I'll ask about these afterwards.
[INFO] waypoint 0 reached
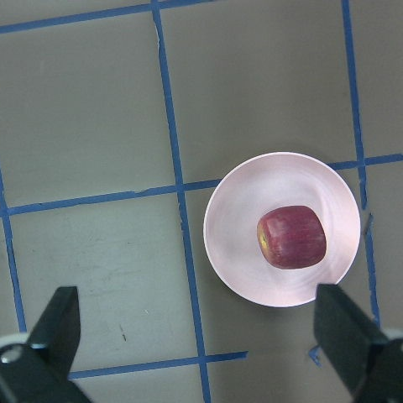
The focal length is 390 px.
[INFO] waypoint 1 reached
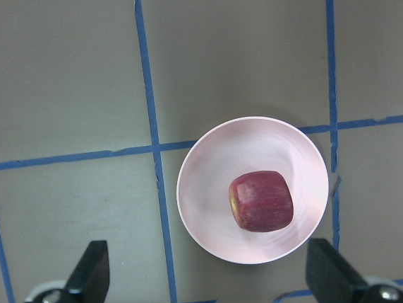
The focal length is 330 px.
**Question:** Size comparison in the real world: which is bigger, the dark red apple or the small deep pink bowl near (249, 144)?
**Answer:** The small deep pink bowl

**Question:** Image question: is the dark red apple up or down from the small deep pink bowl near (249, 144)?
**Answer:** Down

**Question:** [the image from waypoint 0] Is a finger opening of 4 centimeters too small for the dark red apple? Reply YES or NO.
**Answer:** YES

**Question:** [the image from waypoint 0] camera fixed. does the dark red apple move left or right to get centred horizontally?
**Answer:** Left

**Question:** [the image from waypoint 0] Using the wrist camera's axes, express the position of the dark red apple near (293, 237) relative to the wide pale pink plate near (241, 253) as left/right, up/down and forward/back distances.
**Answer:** Right 4.5 centimeters, up 2.7 centimeters, back 7.5 centimeters

